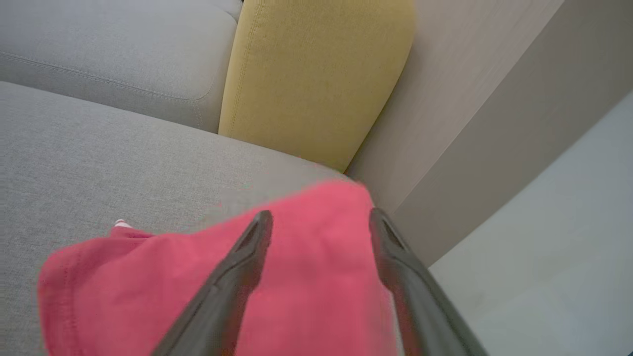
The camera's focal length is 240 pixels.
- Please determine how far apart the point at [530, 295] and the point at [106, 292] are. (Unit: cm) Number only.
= 63.6
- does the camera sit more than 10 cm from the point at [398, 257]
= no
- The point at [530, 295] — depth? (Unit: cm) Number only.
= 45.3
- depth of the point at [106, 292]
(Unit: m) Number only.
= 0.135
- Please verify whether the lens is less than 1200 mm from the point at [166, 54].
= yes
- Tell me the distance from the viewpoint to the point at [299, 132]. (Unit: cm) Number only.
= 50.5
